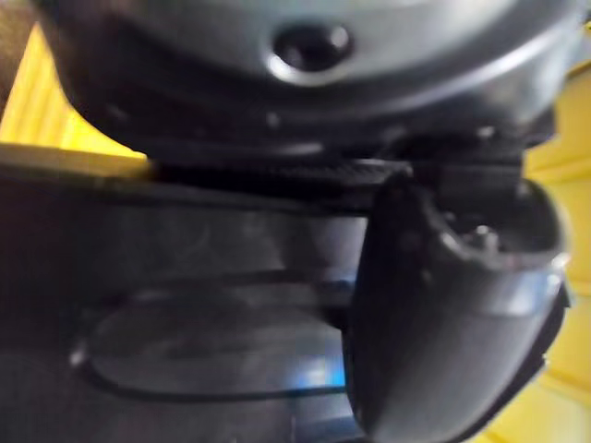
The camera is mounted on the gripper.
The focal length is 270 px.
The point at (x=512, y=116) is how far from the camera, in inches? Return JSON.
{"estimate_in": 1.9}
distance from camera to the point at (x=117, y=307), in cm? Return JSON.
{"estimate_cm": 7.9}
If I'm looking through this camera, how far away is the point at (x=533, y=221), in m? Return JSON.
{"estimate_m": 0.050}
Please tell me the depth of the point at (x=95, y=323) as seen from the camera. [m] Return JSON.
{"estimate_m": 0.079}
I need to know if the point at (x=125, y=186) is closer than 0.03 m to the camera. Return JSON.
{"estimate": false}
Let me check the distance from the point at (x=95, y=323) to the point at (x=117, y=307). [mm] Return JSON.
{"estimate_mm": 8}
